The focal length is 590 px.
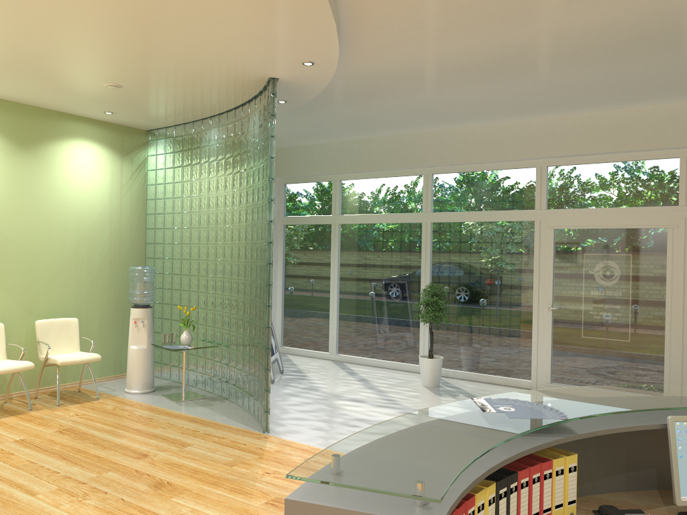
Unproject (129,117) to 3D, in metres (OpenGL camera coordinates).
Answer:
(-2.66, 1.74, -7.39)

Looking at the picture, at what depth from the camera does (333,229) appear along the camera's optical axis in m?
9.60

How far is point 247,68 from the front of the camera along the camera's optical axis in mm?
5333

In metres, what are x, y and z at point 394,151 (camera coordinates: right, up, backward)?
(0.75, 1.57, -8.85)

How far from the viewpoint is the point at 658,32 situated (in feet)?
15.4

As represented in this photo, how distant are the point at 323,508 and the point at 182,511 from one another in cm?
282

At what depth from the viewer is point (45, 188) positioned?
703 centimetres

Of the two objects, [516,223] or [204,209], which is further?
[516,223]

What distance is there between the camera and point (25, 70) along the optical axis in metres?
5.54

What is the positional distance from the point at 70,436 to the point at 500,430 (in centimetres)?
471

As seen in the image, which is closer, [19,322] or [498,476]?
[498,476]

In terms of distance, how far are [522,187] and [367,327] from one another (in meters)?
3.15

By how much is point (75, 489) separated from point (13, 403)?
2862 millimetres

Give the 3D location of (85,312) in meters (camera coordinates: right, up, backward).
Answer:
(-3.24, -0.69, -7.47)

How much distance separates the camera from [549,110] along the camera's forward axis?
7.22 m

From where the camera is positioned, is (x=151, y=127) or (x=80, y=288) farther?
(x=151, y=127)

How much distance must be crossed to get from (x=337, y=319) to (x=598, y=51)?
572 cm

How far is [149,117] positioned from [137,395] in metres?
3.37

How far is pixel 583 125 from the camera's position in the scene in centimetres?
731

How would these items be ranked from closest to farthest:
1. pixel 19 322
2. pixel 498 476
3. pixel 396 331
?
pixel 498 476 → pixel 19 322 → pixel 396 331

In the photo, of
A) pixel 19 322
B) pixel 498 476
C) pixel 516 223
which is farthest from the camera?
pixel 516 223

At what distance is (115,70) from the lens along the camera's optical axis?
5.48 meters

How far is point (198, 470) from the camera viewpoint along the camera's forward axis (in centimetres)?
462
